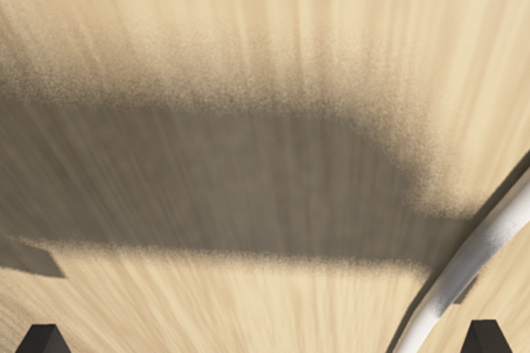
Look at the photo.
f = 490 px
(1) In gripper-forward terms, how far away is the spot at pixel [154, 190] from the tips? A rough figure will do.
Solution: Around 1 centimetre to go.
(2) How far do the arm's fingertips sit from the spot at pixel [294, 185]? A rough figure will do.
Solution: approx 5 centimetres
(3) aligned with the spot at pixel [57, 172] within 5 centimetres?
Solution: No.
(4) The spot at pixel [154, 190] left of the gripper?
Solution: Yes.
